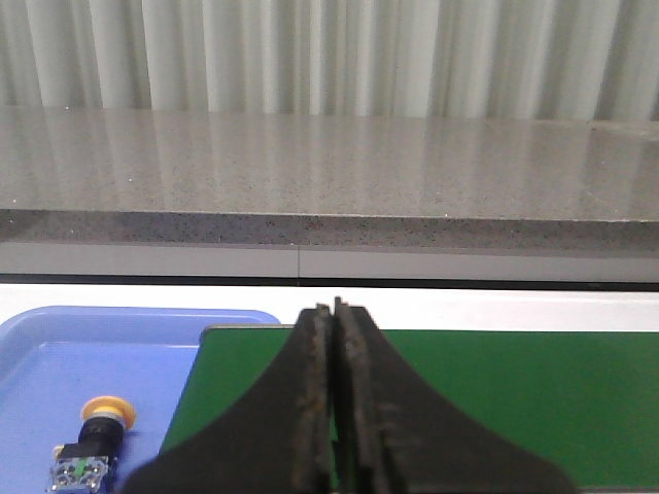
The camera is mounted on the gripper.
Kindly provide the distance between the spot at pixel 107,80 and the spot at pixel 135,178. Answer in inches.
18.5 in
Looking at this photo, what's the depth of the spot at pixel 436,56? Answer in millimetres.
1019 mm
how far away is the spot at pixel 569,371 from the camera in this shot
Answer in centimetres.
37.0 cm
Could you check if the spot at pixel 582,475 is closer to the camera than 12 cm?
no
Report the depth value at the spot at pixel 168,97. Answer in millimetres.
1052 mm
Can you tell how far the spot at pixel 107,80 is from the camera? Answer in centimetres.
103.2 cm
